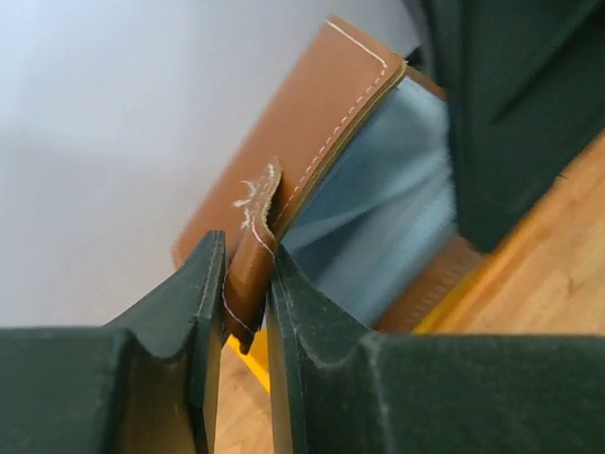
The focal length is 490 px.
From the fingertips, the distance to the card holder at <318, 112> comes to 1.9 in.
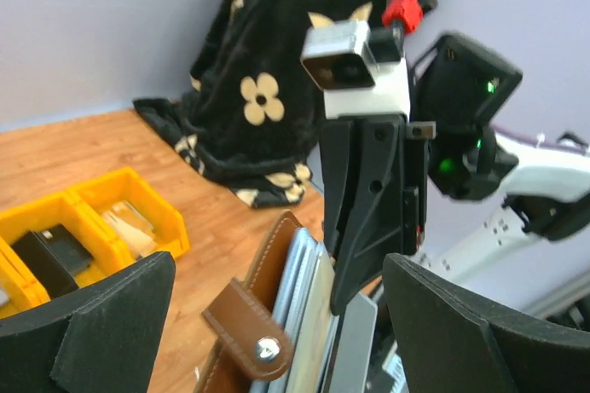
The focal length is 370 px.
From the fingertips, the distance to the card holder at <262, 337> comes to 1.3 in.
